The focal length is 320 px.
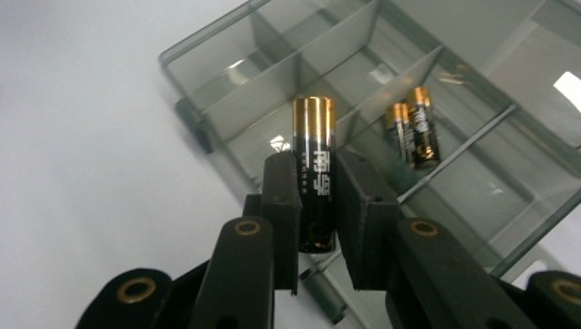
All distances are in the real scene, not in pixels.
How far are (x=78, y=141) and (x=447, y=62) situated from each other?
0.24 m

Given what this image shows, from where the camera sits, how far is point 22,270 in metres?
0.18

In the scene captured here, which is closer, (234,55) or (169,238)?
(169,238)

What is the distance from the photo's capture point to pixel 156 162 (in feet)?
0.66

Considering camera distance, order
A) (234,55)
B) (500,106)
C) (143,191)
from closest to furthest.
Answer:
1. (500,106)
2. (143,191)
3. (234,55)

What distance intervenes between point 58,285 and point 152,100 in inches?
4.96

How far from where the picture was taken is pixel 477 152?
0.633 feet

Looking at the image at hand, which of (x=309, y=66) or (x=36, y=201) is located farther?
(x=36, y=201)

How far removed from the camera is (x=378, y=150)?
0.556 ft

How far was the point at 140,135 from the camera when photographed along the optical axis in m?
0.21

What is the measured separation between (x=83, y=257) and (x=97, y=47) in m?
0.15

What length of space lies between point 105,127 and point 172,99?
4.9 centimetres

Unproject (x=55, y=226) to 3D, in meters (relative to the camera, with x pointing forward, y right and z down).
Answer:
(0.190, -0.143, 0.038)

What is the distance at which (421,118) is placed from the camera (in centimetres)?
18.7

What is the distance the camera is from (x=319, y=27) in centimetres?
23.3

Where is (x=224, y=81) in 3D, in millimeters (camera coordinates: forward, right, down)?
(219, -46, -57)

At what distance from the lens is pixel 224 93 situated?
0.710 ft
